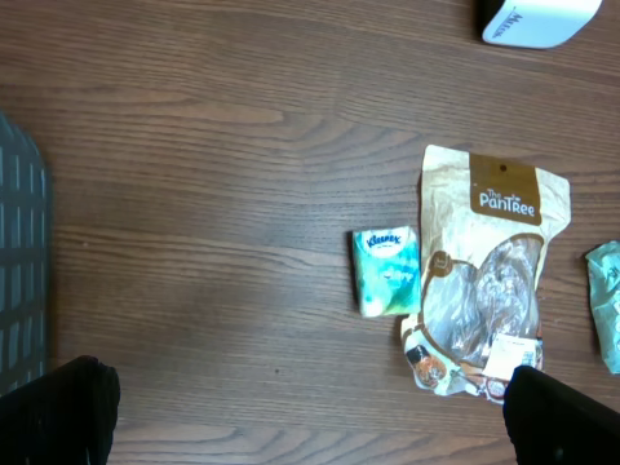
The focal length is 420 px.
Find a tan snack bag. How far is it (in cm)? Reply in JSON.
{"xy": [495, 200], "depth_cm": 38.3}
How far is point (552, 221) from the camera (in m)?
0.392
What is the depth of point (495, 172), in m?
0.398
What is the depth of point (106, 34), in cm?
36.4
